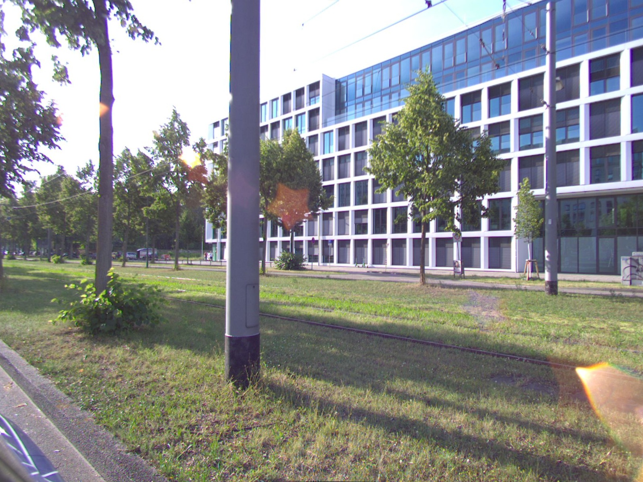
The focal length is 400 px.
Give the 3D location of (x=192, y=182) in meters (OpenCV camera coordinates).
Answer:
(-8.85, -3.95, 27.90)

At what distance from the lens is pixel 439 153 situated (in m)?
13.0

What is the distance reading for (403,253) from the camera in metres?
43.1

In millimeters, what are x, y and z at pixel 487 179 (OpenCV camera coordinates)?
(5321, -1916, 12630)

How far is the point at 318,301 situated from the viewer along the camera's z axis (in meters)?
11.1

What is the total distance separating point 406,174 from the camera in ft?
45.7

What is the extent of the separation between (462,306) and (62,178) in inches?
1763

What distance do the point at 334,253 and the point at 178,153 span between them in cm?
2532

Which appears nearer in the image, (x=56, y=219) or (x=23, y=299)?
(x=23, y=299)

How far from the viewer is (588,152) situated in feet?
102

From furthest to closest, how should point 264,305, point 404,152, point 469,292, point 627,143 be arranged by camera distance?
point 627,143 > point 404,152 > point 469,292 > point 264,305

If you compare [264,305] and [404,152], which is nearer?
[264,305]

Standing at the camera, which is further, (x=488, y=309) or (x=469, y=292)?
(x=469, y=292)

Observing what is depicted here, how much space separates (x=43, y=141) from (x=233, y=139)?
520 inches

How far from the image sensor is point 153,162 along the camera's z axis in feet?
95.3

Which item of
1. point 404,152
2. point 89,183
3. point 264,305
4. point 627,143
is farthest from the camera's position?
point 89,183

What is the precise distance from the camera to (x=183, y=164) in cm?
2799

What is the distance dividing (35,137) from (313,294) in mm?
10507

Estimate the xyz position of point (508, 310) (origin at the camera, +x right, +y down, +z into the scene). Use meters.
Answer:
(4.48, 1.61, 9.42)

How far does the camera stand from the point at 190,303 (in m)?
10.9

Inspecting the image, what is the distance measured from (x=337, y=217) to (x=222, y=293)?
37222mm

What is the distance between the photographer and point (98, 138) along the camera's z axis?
655 centimetres

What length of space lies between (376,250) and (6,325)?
40.1 meters
